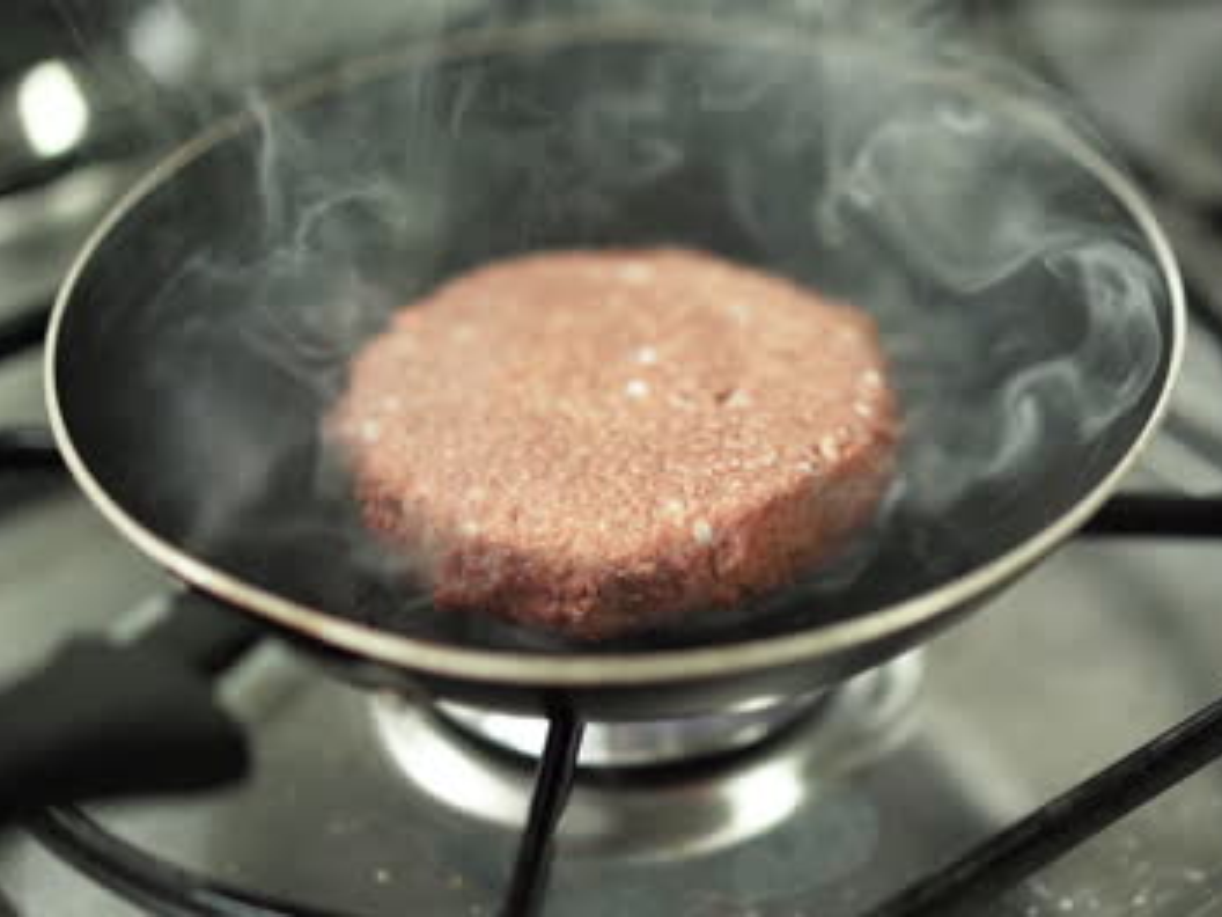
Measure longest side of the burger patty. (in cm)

11

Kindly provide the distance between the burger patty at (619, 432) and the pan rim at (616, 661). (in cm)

10

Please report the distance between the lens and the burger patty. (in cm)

48

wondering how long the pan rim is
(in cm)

19

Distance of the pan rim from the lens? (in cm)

39

